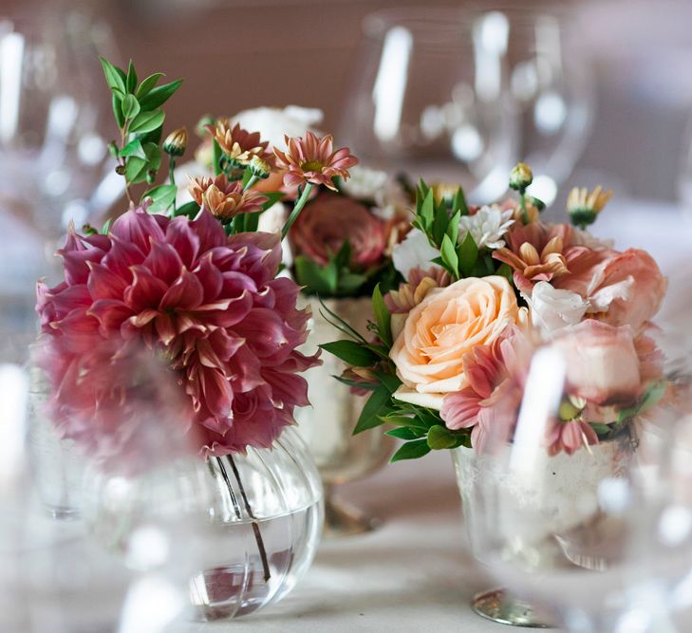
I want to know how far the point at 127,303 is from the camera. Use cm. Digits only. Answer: 66.3
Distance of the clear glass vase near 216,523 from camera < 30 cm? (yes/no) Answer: No
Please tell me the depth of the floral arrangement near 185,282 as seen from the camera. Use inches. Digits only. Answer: 26.2
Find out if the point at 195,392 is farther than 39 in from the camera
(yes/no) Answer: No
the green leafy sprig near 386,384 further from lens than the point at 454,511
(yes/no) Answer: No
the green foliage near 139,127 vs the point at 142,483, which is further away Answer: green foliage near 139,127
